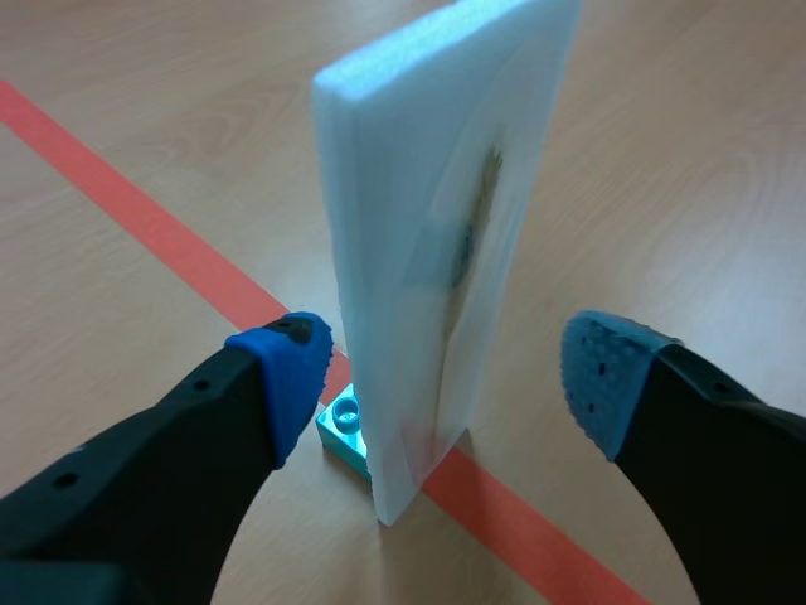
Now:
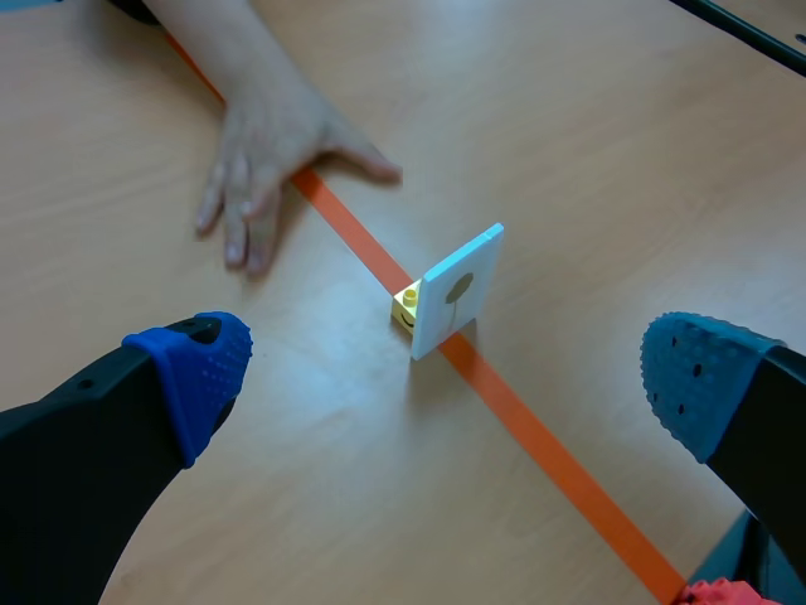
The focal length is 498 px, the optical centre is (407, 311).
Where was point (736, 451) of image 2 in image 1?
on the gripper
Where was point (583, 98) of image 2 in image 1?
[574, 39]
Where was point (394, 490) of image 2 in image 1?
out of view
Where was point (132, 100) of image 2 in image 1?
out of view
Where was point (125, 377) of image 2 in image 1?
on the gripper
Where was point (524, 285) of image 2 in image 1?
hidden
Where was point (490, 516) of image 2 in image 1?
out of view
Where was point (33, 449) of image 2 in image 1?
on the gripper
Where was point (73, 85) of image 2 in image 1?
out of view
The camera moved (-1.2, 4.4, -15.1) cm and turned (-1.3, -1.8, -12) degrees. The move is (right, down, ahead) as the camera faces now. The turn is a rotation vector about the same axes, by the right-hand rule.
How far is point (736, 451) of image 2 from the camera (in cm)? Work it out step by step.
Same point in image 1: it moves with the camera, so can't triangulate
Depth ≈ 8.6 cm
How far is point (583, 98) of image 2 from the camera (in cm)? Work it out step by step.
Same point in image 1: (574, 39)
Lens distortion: small
Corrected for the turn = (574, 39) rotated by (1.3, 1.8, 12) degrees = (649, 64)
Parallax in x = 649 - 583 = 66 px
Pixels from centre = 649 - 407 = 242 px
Depth = (focal length · move right - pixels from centre · move ahead) / parallax = (498 · (-1.2) - 242 · (-15.1)) / 66 = (-597.6 - (-3654.2)) / 66 = 3056.6 / 66 = 46.3 cm
